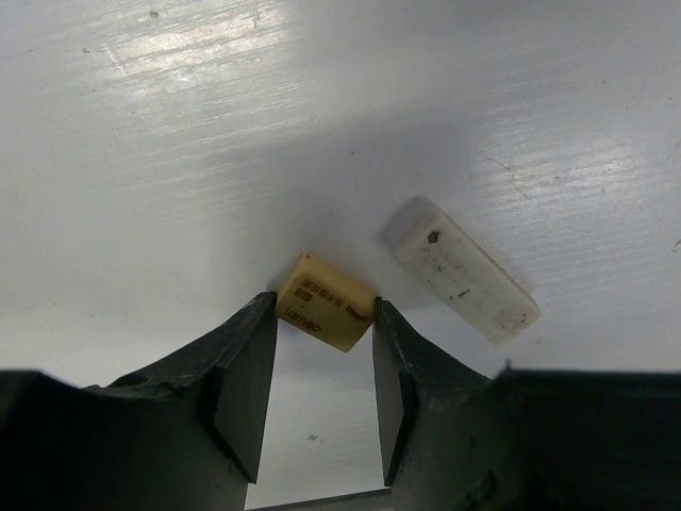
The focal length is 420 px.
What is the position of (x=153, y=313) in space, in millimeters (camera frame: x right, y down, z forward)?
(-69, 20, 154)

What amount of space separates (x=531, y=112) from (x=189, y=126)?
101 mm

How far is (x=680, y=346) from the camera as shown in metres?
0.165

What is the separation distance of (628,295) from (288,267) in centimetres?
12.5

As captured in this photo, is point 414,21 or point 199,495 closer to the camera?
point 199,495

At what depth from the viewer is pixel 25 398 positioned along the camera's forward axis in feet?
0.111

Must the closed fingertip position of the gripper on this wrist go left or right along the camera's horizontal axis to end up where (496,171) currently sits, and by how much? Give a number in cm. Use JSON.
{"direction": "right", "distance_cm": 5.5}

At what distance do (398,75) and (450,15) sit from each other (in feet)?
0.064

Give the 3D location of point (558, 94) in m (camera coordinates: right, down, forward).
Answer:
(0.063, -0.048, 0.119)

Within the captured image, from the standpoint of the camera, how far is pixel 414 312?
6.11 inches

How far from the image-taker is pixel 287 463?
19.6cm

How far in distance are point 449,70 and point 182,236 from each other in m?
0.098

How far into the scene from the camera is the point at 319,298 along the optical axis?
0.450 feet

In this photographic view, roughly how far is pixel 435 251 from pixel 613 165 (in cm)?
6.2

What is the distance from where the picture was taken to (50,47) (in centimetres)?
11.2

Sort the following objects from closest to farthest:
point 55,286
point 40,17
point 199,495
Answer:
point 199,495 < point 40,17 < point 55,286

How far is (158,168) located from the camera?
128mm

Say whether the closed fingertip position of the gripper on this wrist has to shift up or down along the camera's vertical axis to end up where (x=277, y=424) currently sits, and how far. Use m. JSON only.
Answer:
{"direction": "down", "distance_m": 0.056}

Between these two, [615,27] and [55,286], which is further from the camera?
[55,286]

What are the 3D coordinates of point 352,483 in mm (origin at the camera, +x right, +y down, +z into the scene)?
(6, 110, 204)

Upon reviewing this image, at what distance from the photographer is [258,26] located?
0.363ft

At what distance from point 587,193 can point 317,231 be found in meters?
0.088

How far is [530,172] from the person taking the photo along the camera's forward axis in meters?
0.130

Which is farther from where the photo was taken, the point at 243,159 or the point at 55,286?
the point at 55,286

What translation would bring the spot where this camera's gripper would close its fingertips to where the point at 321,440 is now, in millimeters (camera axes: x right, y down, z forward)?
(-2, 65, 39)

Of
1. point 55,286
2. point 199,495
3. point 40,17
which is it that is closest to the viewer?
point 199,495

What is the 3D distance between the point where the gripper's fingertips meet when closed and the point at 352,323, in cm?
1.4
